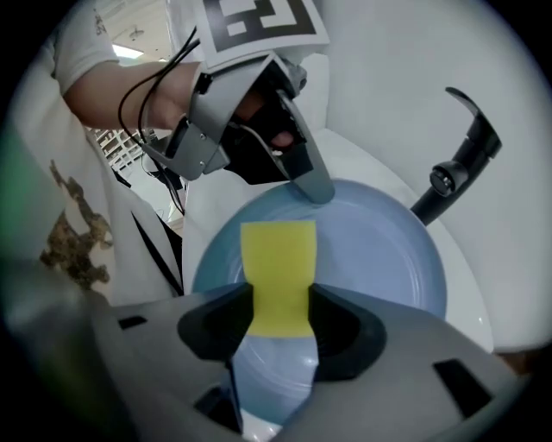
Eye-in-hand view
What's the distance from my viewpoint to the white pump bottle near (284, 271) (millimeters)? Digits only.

not in view

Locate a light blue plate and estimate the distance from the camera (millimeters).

(372, 260), 112 millimetres

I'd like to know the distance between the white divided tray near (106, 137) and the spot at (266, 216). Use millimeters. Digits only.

not visible

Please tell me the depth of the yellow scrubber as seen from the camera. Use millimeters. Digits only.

96

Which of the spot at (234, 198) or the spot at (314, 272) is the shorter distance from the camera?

spot at (314, 272)

